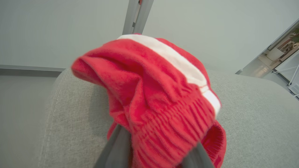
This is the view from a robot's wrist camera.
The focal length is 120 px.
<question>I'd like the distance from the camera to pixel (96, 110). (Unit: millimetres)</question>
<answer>about 154 millimetres</answer>
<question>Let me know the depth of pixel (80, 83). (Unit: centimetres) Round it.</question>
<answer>about 18 centimetres</answer>
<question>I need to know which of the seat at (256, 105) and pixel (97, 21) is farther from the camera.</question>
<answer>pixel (97, 21)</answer>
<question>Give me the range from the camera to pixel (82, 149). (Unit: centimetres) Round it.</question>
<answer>about 12 centimetres</answer>
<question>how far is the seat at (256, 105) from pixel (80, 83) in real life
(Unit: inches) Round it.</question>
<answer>about 16 inches</answer>
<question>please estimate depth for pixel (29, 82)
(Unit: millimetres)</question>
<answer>about 470 millimetres</answer>
